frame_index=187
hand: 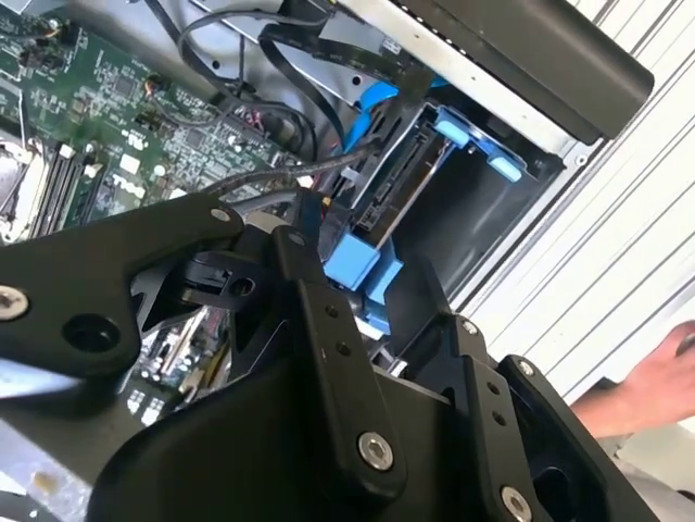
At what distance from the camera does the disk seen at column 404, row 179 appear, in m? roughly 0.213 metres
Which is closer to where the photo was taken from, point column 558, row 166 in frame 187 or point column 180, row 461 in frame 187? point column 180, row 461 in frame 187
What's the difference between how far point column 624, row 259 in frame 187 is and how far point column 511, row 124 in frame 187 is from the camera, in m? roughly 0.203 metres
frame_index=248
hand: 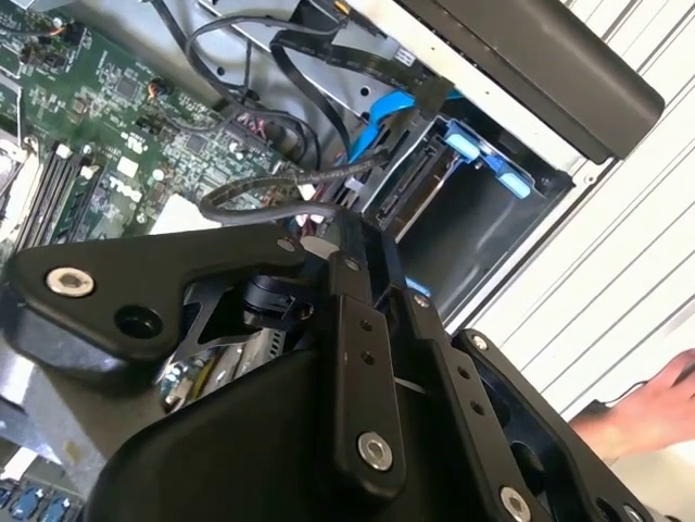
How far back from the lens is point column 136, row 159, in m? roughly 0.332 metres
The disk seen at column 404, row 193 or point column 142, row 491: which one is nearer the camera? point column 142, row 491
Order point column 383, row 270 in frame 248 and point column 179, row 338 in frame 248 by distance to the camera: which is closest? point column 179, row 338 in frame 248
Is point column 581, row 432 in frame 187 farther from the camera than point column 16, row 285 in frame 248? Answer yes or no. yes
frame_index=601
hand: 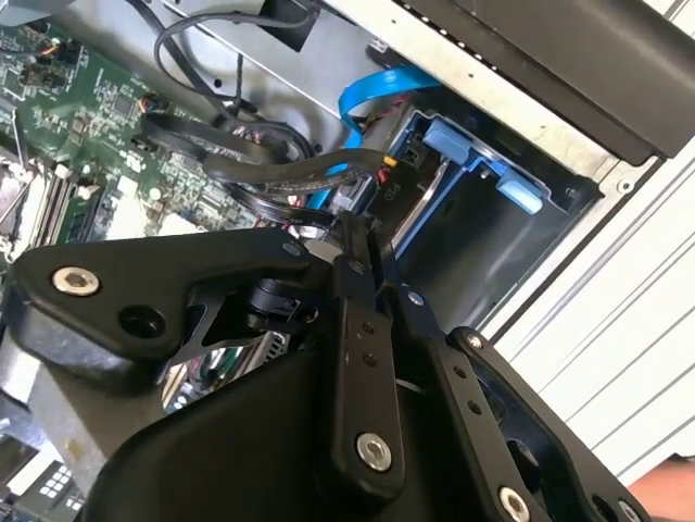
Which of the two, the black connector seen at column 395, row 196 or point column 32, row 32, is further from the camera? point column 32, row 32
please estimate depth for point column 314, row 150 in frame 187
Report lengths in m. roughly 0.339 metres
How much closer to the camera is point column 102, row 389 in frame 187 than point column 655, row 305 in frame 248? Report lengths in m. 0.335 metres
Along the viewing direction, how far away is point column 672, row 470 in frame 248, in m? roughly 0.828 metres
